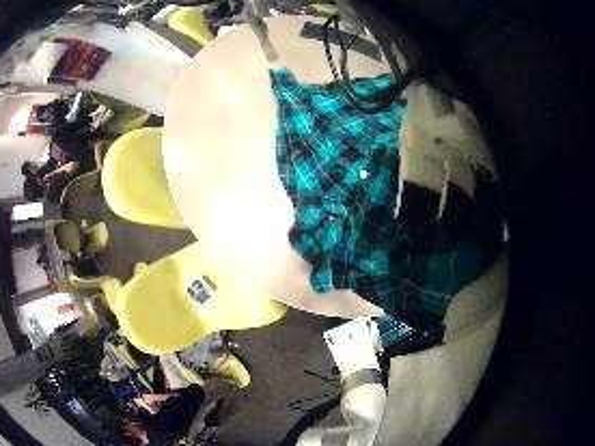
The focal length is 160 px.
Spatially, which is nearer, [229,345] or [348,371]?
[348,371]

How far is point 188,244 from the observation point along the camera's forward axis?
1150 millimetres

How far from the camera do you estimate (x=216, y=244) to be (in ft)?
1.114

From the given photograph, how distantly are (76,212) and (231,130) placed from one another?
4.319 metres

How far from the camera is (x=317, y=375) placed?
38.4 centimetres

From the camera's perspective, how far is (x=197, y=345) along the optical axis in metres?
0.823

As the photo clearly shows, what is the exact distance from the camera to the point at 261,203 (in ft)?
1.093

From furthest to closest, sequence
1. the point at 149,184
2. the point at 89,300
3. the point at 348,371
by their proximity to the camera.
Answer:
1. the point at 89,300
2. the point at 149,184
3. the point at 348,371

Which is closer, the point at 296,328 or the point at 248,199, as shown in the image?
the point at 248,199

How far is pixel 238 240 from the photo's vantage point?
1.105 feet

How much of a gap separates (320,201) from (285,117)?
0.173 metres

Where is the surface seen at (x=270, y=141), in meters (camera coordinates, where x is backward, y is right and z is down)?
(-0.331, -0.044, -0.172)

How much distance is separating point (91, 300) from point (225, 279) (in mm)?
2764

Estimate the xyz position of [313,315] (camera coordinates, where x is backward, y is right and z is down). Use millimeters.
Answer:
(-1127, 164, 661)

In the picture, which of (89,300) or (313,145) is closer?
(313,145)

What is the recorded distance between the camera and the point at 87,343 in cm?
59.3

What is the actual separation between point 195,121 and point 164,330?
851 millimetres

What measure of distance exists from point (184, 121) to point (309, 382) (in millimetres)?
1952

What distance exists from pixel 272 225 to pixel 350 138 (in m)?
0.218

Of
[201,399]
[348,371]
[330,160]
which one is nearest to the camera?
[330,160]

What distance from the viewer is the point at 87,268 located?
3.558 feet

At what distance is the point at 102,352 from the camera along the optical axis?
0.803 m

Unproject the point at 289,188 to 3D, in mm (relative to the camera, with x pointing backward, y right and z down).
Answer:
(-311, -12, -64)
